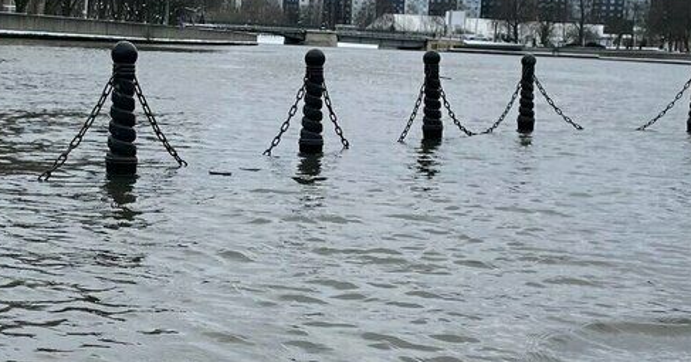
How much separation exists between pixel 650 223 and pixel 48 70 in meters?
25.0

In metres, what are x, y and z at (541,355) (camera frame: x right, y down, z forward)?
(0.91, 0.82, 6.00)

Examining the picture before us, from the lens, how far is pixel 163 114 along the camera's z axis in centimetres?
2053

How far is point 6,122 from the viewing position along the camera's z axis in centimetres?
1678

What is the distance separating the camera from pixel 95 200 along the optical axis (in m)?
10.2

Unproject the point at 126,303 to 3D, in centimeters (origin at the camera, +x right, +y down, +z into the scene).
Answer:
(-115, 65, 649)

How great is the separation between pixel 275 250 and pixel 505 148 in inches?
378

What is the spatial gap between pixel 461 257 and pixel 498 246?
0.67 meters

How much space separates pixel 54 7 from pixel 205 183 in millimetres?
68449

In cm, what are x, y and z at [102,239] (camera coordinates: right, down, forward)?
(-166, 40, 839)

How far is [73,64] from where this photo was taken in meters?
38.1

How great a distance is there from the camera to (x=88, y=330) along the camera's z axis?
19.2 feet

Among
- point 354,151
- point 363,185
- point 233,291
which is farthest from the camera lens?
point 354,151

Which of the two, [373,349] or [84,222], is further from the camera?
[84,222]

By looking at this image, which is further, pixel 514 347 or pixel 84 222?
pixel 84 222

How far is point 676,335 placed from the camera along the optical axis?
6595 millimetres

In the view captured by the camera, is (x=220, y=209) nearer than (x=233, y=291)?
No

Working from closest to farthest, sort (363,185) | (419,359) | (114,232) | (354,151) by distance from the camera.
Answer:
(419,359)
(114,232)
(363,185)
(354,151)

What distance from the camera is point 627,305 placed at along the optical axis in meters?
7.24

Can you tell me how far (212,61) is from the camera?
177 feet

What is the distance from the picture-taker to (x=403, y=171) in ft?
45.3

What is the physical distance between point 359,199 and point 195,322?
516 cm

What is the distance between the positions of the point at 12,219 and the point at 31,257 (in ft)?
4.88
